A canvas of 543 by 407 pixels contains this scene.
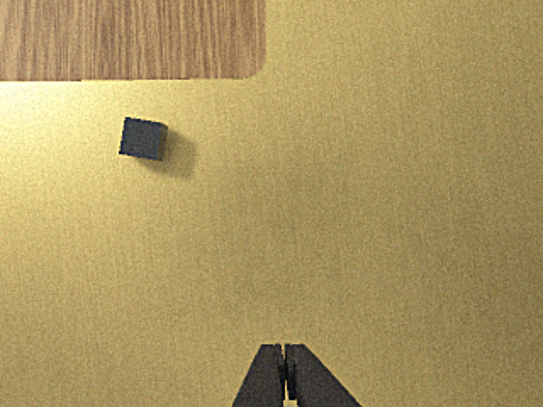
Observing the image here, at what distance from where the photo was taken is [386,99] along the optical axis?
0.839 ft

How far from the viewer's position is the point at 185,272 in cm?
25.5

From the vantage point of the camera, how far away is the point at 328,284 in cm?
26.0

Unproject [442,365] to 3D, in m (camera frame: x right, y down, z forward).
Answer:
(0.088, 0.084, 0.267)

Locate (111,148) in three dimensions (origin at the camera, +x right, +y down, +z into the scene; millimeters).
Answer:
(-84, -29, 248)

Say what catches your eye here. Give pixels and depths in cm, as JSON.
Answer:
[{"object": "cube", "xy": [143, 139], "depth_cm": 23.1}]

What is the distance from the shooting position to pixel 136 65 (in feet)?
0.806

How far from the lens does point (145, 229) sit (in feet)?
0.827

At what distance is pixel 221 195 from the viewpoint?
25.3 centimetres

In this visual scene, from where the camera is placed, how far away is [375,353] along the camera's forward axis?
0.264 meters

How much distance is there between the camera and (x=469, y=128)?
260mm
